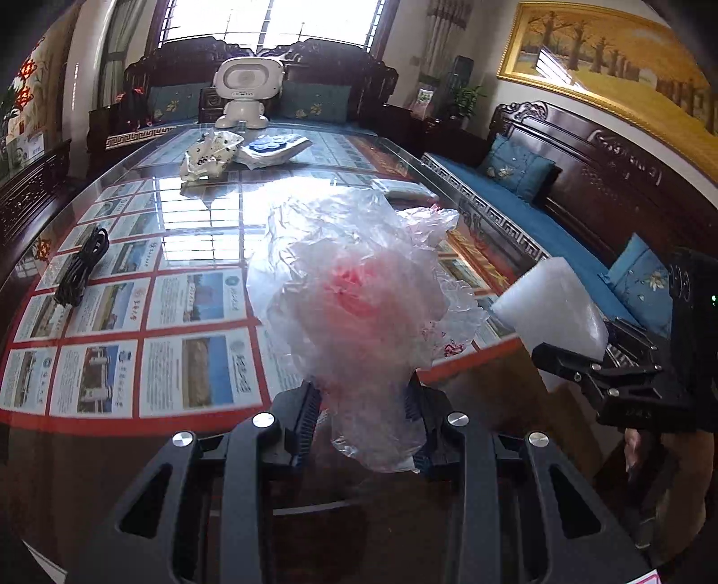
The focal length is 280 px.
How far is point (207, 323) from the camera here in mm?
212

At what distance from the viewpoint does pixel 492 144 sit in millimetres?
1538

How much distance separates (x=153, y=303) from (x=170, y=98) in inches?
82.80

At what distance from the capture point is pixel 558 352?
0.141m

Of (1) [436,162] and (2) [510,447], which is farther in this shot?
(1) [436,162]

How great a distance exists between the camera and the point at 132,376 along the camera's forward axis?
0.505 feet

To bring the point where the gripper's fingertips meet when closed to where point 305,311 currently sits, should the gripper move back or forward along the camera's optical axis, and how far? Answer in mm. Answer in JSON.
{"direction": "back", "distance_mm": 41}

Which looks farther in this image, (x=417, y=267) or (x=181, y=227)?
(x=181, y=227)

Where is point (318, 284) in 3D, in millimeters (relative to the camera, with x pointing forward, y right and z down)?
(89, -14, -5)

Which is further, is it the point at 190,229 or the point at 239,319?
the point at 190,229

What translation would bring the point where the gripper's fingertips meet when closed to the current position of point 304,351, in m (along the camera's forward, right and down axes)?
(-0.038, -0.019, -0.017)

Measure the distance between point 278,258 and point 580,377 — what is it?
0.572 feet

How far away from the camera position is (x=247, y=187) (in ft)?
1.387

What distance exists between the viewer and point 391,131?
1.535 meters

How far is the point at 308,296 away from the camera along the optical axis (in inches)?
3.50

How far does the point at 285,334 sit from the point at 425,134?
5.844 feet

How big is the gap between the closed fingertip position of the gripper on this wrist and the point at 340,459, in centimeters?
7.9

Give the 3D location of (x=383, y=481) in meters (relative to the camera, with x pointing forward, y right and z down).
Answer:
(0.156, 0.016, 0.122)

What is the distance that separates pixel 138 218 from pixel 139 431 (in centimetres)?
31.9

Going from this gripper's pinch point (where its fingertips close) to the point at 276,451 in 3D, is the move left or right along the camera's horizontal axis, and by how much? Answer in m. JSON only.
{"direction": "left", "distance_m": 0.024}

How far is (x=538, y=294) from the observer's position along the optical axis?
0.153 meters

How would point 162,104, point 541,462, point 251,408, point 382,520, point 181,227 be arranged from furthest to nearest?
point 162,104 > point 181,227 > point 251,408 > point 382,520 > point 541,462

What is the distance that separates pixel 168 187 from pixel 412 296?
1.642 feet

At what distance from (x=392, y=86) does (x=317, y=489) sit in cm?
241.9

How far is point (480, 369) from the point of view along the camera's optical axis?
24.9 centimetres

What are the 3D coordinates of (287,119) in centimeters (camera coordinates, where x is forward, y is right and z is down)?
(152.6, -49.1, -121.4)

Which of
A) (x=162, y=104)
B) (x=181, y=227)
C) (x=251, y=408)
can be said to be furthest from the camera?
(x=162, y=104)
